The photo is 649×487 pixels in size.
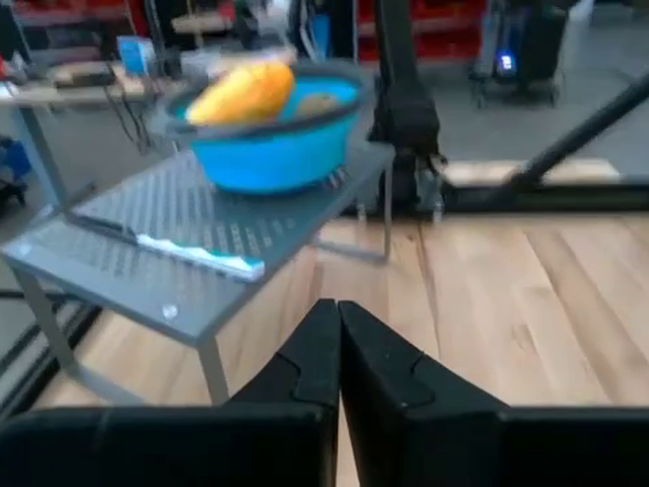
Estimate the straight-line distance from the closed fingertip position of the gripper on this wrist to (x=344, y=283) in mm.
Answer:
430

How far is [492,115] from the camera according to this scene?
348.7 cm

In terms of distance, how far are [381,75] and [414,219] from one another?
20.8cm

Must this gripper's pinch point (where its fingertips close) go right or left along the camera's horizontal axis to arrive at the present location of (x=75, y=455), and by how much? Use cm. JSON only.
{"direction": "left", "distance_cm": 2.3}

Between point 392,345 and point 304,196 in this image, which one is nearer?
point 392,345

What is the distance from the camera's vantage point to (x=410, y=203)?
64.2 centimetres

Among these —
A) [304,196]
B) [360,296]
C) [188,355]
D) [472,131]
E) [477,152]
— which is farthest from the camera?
[472,131]

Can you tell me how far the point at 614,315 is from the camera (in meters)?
0.47

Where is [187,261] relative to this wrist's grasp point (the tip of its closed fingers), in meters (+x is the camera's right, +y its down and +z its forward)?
(-0.107, -0.006, 0.212)

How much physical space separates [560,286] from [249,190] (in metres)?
0.37

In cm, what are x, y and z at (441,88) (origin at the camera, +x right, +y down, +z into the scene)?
(105.0, -140.2, 402.8)

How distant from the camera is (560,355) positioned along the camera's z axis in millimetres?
427

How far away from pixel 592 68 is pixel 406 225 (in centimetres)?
452.5

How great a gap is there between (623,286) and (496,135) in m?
2.86

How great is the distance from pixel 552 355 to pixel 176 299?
35.3cm

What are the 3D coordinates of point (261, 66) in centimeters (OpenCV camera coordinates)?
(-5.9, -16.3, 40.0)

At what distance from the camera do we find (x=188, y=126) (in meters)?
0.33

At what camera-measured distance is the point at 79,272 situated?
31.6 centimetres

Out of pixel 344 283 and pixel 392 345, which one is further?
pixel 344 283

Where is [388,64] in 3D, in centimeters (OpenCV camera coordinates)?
(8.2, -23.3, 57.4)

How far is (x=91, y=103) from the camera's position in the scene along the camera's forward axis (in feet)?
5.97

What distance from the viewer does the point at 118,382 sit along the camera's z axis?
0.42 metres

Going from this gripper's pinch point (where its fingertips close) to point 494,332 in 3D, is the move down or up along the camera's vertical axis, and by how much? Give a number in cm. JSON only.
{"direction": "down", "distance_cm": 7.1}

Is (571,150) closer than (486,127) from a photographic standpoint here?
Yes

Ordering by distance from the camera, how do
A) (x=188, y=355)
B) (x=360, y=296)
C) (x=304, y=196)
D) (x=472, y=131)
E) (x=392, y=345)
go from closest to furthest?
(x=392, y=345) < (x=304, y=196) < (x=188, y=355) < (x=360, y=296) < (x=472, y=131)

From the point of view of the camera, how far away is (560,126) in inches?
125.02

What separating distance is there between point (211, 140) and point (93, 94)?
72.97 inches
